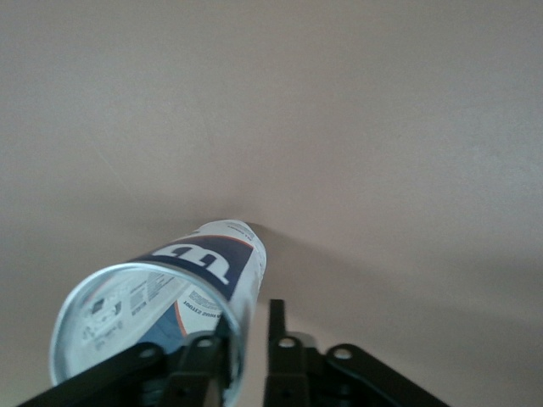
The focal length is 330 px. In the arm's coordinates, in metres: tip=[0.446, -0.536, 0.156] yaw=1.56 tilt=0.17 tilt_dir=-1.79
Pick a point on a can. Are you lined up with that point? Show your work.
Can: at (172, 292)
Spot straight below the gripper: (290, 261)
Gap right in the picture ≈ -0.067 m
Gap up in the picture ≈ 0.002 m
Picture right, in the arm's axes = (cos(yaw), sin(yaw)) = (cos(1.56), sin(1.56)) = (0.011, 1.000)
Picture up, in the arm's axes = (-sin(yaw), cos(yaw)) = (-1.000, 0.011)
Move = gap right · picture right + gap up · picture up = -0.067 · (0.011, 1.000) + 0.002 · (-1.000, 0.011) = (-0.003, -0.067) m
Target = tip + move = (0.446, -0.536) + (-0.003, -0.067) = (0.443, -0.603) m
Length of the move = √((-0.003)² + (-0.067)²) = 0.067 m
Lined up (within 0.02 m)? 0.067 ≥ 0.02, so no
